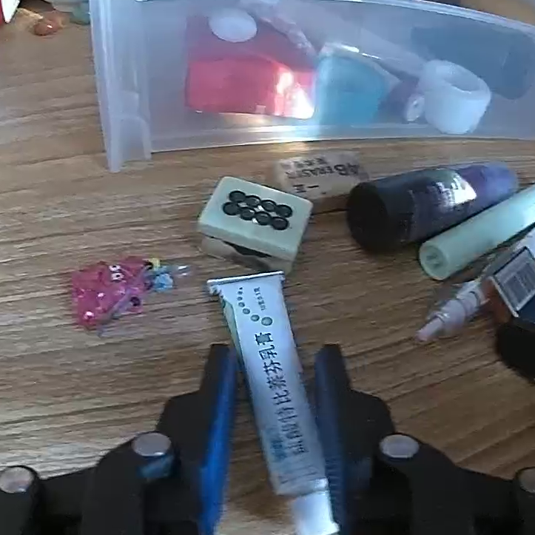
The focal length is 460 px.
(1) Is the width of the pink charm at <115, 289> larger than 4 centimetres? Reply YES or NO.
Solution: NO
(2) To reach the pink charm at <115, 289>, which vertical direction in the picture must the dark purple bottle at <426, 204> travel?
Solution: down
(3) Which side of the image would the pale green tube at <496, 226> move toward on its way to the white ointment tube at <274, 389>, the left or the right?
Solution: left
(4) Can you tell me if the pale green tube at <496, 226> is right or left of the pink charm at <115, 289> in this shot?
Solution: right
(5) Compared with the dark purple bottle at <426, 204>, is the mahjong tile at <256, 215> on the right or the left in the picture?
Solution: left
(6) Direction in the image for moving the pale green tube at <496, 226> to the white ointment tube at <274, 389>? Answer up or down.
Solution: down
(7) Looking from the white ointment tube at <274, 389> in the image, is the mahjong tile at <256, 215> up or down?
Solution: up
